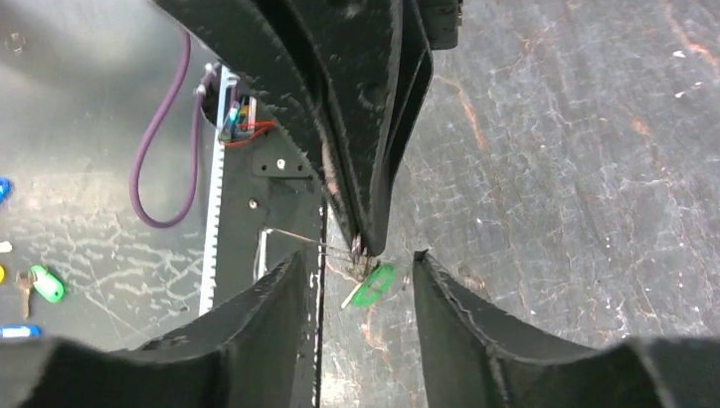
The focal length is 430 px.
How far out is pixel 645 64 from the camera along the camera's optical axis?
46.6 cm

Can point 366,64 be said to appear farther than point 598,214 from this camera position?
No

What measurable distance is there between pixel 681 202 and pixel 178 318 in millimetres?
535

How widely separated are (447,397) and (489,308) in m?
0.022

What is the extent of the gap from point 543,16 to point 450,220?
0.259 metres

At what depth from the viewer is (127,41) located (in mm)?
521

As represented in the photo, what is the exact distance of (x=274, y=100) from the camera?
4.74 inches

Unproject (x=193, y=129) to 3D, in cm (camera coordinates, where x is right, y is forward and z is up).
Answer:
(-18.8, 48.7, 8.3)

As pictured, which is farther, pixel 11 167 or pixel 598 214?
pixel 11 167

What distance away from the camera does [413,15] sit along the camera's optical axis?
0.387 feet

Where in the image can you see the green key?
(373,284)

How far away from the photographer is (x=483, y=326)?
0.083 m

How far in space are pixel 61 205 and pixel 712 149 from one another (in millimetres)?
710

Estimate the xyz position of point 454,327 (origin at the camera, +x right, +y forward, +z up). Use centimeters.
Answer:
(1.9, 8.5, -2.5)

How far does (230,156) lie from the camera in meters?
0.479

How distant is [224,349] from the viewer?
0.227ft

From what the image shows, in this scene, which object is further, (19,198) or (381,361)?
(19,198)

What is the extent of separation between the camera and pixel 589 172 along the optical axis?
0.448 m
